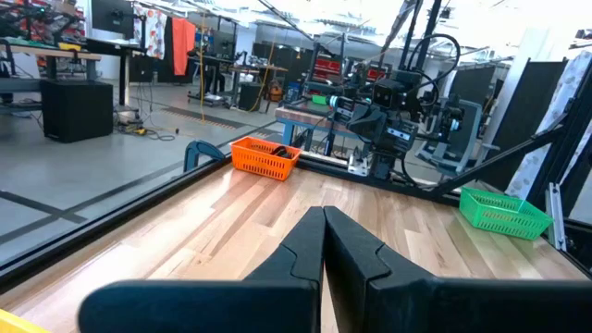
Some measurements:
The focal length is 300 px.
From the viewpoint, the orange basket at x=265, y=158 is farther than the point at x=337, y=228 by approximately 58.0 cm.
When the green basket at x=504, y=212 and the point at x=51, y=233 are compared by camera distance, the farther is the point at x=51, y=233.
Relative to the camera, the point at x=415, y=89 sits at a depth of 62.7 cm.
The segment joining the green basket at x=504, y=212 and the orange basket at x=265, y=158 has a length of 50.8 cm.
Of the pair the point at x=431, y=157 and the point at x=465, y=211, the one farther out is the point at x=431, y=157.
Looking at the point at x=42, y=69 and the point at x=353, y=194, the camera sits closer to the point at x=353, y=194.
